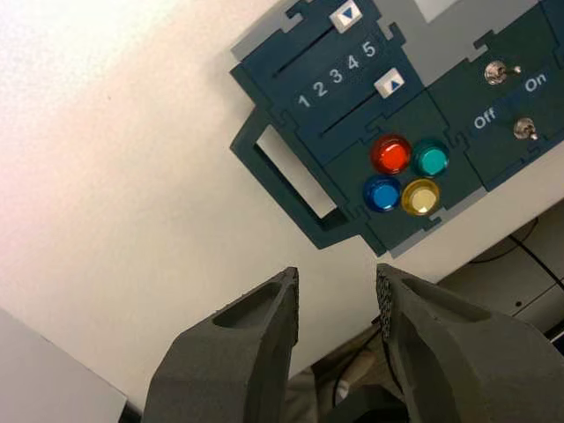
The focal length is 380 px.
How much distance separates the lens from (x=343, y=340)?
1.590 feet

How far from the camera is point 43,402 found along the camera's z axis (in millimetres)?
435

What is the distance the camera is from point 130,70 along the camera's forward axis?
0.360 metres

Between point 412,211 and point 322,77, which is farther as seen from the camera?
point 412,211

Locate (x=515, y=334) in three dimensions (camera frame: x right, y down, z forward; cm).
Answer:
(4.0, 2.1, 6.2)

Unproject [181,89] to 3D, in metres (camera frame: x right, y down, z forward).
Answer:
(-0.094, -0.114, 0.367)

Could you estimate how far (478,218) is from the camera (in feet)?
1.383

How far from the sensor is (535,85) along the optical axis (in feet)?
0.933

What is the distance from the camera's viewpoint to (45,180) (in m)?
0.398

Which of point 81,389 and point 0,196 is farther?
point 81,389

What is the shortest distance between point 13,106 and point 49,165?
5.9cm

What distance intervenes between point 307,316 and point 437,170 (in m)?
0.253

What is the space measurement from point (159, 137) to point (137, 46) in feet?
0.272

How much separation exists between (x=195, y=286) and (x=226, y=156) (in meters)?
0.160

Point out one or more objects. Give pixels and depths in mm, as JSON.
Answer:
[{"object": "white cap", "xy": [390, 83], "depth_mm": 270}]

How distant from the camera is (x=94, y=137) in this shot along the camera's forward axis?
38.2 cm

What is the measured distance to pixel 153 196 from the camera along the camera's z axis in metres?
0.407
